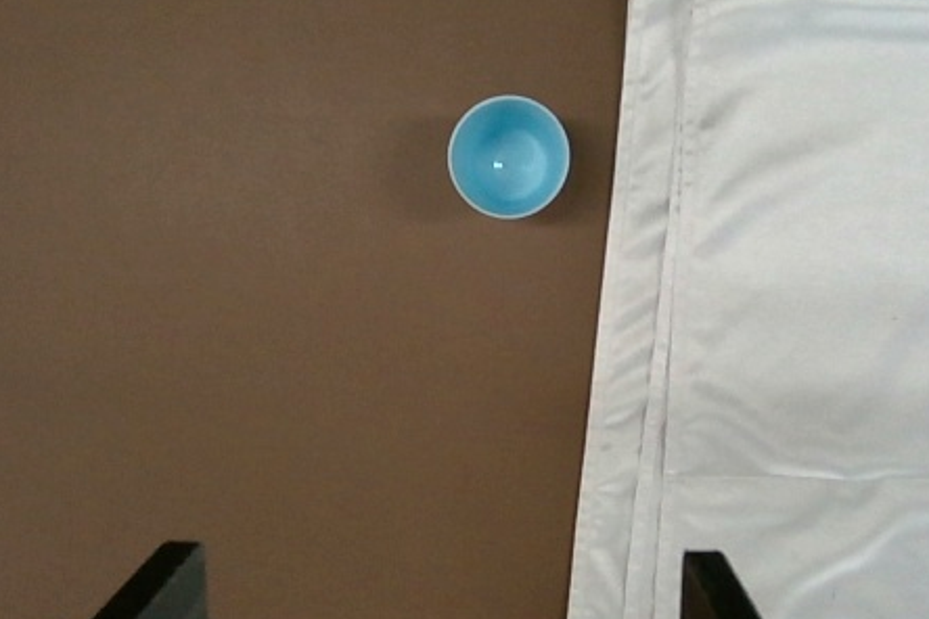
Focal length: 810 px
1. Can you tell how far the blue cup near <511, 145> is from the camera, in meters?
0.590 meters from the camera.
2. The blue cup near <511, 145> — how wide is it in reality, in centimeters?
Approximately 8.3 centimeters.
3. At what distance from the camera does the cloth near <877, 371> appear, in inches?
Maybe 23.3 inches.
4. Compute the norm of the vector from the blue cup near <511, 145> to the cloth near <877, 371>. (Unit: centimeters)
About 31.5 centimeters apart.
